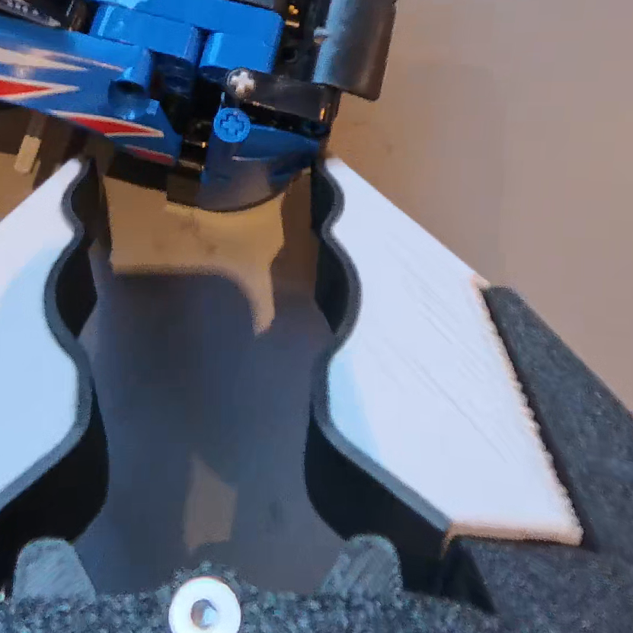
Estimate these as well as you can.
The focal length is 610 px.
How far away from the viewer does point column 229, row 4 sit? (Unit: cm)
~11.7 centimetres
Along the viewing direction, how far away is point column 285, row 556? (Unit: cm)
~15.2 centimetres
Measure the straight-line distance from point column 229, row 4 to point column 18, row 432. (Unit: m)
~0.093 metres
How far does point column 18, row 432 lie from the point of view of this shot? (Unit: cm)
~6.9 centimetres
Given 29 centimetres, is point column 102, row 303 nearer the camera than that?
yes
